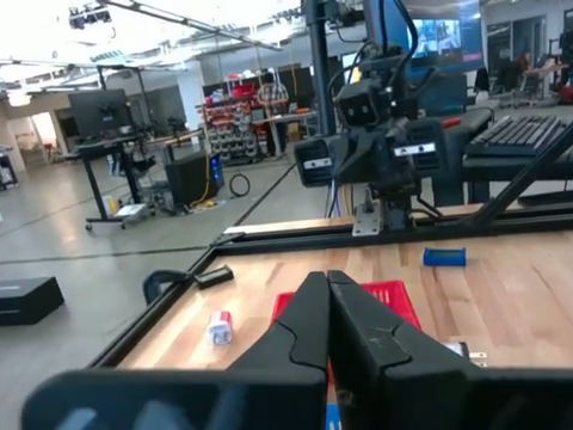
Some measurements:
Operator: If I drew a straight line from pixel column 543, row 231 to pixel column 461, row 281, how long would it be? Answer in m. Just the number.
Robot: 0.22
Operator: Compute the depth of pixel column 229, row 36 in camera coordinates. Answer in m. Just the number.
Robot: 5.05
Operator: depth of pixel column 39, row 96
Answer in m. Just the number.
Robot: 5.18
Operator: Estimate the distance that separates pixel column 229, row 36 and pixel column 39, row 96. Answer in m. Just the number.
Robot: 2.66
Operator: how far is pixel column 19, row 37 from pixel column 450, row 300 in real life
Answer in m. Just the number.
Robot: 5.84
